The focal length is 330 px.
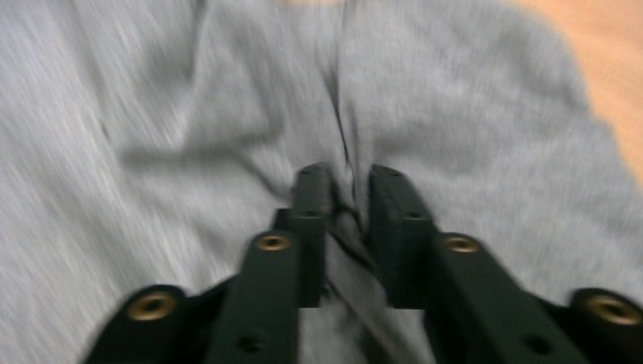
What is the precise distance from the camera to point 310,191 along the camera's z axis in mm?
93

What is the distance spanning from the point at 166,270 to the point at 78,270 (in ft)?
0.090

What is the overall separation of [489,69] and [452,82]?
0.076ft

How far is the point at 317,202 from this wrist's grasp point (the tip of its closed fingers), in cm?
2.7

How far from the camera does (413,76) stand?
147mm

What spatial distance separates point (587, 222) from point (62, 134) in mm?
204

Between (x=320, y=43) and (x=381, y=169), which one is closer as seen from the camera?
(x=381, y=169)

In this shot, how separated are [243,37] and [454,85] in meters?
0.097

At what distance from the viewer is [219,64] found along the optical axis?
0.140 meters

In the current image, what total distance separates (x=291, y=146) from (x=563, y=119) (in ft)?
0.395

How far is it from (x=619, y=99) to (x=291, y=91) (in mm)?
157

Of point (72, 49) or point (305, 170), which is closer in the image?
point (305, 170)

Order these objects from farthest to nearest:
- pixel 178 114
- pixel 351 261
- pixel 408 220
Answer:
pixel 178 114
pixel 351 261
pixel 408 220

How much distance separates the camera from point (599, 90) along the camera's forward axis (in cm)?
15.9

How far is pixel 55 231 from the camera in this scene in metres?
0.111

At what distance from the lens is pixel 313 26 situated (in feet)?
0.504

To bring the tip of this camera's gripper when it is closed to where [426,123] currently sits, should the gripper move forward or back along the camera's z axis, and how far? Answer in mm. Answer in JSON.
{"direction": "forward", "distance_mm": 25}

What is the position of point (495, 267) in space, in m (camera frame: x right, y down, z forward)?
(0.035, 0.017, 0.065)

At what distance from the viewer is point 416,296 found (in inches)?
3.21

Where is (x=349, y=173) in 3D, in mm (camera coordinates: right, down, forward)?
(11, -4, 126)

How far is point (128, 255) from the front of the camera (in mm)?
110

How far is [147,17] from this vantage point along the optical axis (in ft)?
0.478

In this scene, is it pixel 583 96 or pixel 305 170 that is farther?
pixel 583 96

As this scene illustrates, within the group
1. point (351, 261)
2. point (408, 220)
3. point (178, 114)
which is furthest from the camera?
point (178, 114)

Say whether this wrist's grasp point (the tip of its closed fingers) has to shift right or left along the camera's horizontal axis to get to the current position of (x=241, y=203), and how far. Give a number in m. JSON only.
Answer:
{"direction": "left", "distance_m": 0.037}

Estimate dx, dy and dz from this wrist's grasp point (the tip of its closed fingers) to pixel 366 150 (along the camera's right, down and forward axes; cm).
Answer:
(0.9, -2.1, 1.6)

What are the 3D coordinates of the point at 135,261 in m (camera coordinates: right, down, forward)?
(-0.061, 0.026, 0.109)
